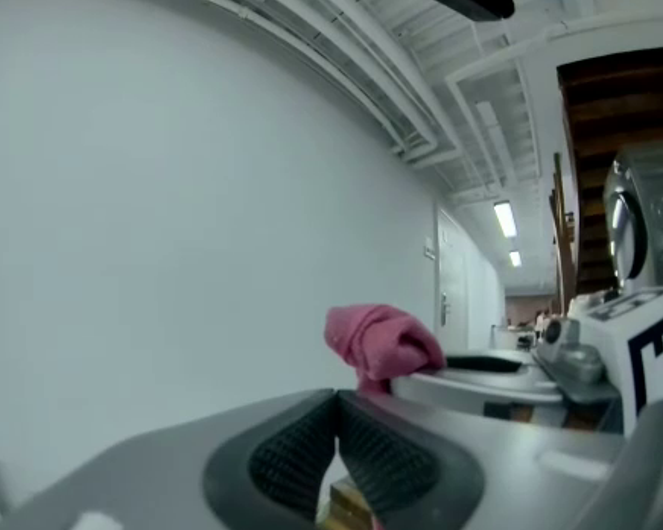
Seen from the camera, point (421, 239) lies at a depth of 207.1 cm.
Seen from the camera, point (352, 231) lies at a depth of 140.0 cm.
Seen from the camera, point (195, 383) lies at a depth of 71.0 cm.
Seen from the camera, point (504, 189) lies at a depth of 230.7 cm.
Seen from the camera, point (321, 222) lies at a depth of 123.9 cm.
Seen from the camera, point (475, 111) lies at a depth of 155.1 cm.
